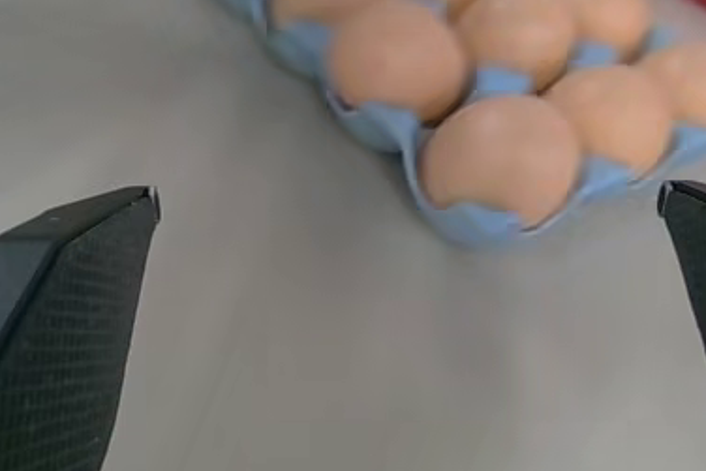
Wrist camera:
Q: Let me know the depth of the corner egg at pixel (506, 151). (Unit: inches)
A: 8.5
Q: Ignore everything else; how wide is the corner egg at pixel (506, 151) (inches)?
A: 1.8
